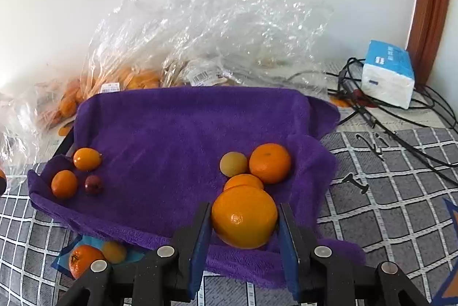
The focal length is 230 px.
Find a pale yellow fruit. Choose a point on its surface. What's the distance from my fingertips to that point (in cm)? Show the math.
Where the fingertips would meet: pixel (246, 213), depth ≈ 12.9 cm
Pale yellow fruit: pixel (233, 163), depth ≈ 22.1 cm
Ahead = object depth − fingertip depth = 22.1 − 12.9 = 9.2 cm
Right of the fingertips ≈ -1.1 cm
Down from the fingertips ≈ -2.5 cm
Total distance = √(ahead² + right² + down²) = √(9.2² + (-1.1)² + (-2.5)²) = 9.6 cm
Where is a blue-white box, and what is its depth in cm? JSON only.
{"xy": [388, 74], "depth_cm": 27.6}
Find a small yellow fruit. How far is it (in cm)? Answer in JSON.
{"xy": [114, 251], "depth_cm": 17.0}
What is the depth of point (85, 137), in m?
0.28
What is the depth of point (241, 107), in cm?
28.9
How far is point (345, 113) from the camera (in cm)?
29.3
